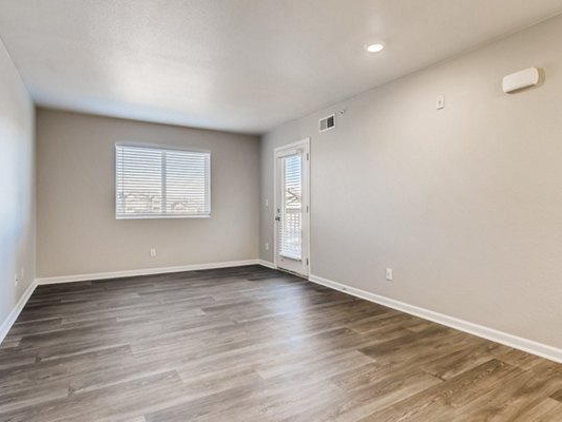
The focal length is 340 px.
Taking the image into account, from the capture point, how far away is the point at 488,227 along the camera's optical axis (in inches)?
113

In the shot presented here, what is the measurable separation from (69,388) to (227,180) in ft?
14.9

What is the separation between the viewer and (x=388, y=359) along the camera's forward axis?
247 centimetres

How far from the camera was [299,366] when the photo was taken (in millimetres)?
2358

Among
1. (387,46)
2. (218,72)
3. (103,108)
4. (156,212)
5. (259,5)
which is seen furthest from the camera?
(156,212)

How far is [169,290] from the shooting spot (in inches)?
177

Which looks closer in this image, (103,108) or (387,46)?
(387,46)

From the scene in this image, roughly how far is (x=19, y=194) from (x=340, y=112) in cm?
390

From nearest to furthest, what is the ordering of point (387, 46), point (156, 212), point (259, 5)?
point (259, 5)
point (387, 46)
point (156, 212)

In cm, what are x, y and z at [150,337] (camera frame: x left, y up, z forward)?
(113, -109, 290)

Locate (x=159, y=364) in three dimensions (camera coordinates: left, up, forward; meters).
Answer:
(0.87, -1.10, 2.40)

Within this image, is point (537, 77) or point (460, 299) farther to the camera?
point (460, 299)

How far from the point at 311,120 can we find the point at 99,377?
411cm

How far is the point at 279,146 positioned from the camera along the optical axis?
5851 mm

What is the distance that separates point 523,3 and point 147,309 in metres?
4.25

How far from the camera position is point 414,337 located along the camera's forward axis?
2898 mm

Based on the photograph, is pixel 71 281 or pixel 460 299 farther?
pixel 71 281

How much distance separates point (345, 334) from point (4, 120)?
11.6 ft

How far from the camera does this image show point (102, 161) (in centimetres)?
522

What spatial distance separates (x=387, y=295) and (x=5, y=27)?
4309 mm

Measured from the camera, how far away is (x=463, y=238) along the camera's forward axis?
306 cm

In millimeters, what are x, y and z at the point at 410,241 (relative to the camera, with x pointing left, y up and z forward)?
(-1374, -318, 3551)

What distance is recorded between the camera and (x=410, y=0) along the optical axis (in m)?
2.30
